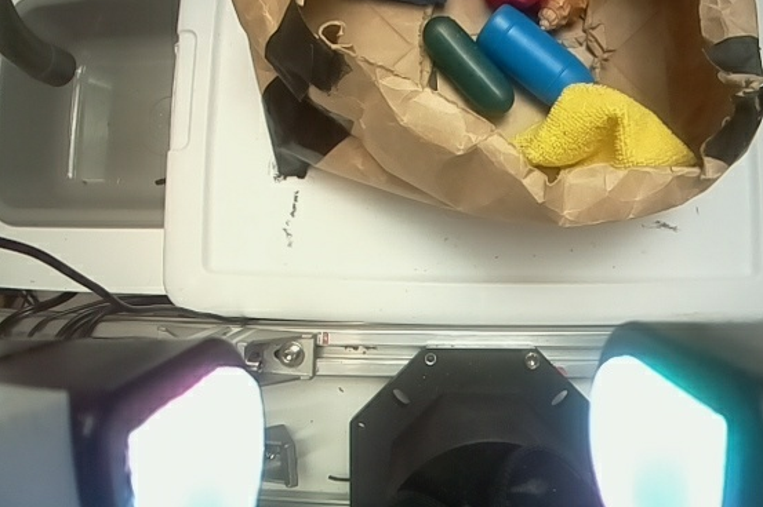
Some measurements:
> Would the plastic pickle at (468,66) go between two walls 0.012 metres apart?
Nope.
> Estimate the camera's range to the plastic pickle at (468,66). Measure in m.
About 0.27 metres.
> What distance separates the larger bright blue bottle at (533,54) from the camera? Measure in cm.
About 26 centimetres.
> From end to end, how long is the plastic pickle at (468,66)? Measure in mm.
About 73 millimetres.
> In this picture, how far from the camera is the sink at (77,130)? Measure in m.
About 0.30 metres.
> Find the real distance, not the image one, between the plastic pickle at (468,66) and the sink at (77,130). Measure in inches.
About 10 inches.
